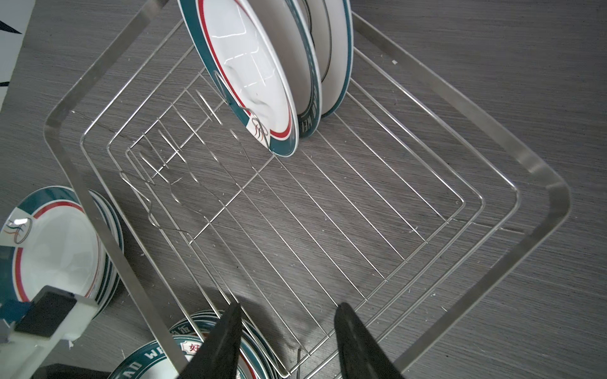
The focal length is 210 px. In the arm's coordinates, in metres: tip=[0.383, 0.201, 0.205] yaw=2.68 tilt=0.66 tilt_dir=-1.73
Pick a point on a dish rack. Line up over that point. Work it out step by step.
Dish rack: at (328, 210)
Going straight down, the gripper lands at: (321, 256)
Offset right in the image ≈ 0.010 m
Offset up in the image ≈ 0.055 m
Image right, in the arm's axes = (cos(yaw), sin(yaw)) = (cos(2.68), sin(2.68)) = (-0.895, 0.445)
Image up, in the arm's axes = (-sin(yaw), cos(yaw)) = (-0.445, -0.895)
Move = offset right × image right + offset up × image up = 0.010 × (-0.895, 0.445) + 0.055 × (-0.445, -0.895) = (-0.033, -0.045) m
New position = tip + move = (0.383, 0.201) + (-0.033, -0.045) = (0.350, 0.156) m
Length of the move = √((-0.033)² + (-0.045)²) = 0.056 m
Lined up before the move (within 0.02 m)? 0.056 ≥ 0.02, so no
